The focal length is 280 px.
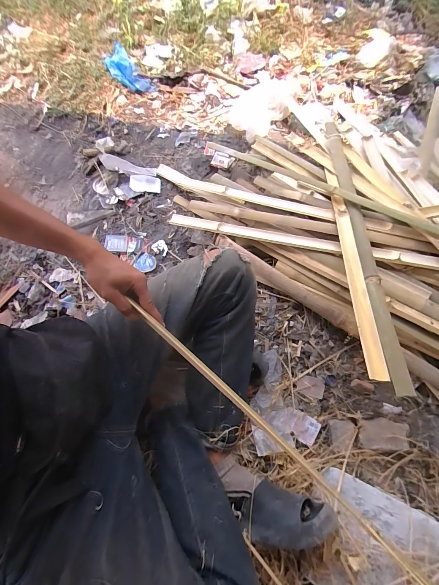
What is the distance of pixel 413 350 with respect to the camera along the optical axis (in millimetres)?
686

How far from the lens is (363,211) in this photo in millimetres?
768

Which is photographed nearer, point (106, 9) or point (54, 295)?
point (54, 295)

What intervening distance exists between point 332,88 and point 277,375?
122.6 centimetres

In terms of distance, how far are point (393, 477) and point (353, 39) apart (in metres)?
1.646

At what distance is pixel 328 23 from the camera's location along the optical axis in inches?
51.72

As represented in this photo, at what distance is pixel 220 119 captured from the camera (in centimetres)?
109.4

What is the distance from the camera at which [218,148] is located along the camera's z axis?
96.2 cm

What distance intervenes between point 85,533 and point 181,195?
878mm

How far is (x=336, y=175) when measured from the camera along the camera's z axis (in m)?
0.880

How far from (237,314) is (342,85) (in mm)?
1196

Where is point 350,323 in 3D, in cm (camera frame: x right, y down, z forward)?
(33.2, 7.7, 70.4)

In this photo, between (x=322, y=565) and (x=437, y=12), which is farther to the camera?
(x=437, y=12)

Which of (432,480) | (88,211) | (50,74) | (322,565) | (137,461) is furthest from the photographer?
(50,74)

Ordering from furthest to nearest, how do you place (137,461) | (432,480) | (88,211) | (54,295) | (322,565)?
1. (88,211)
2. (54,295)
3. (432,480)
4. (322,565)
5. (137,461)

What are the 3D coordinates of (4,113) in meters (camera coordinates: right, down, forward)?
(-0.809, -0.674, 1.052)

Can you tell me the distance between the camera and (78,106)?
1067 millimetres

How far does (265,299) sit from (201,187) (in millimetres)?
415

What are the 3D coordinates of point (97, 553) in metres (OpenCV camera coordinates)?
(-0.168, 0.360, 0.386)

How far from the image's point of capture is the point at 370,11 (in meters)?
1.356

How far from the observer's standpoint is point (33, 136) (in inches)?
39.93

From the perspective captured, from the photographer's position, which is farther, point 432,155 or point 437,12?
point 437,12

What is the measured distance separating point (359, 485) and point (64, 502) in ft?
1.768
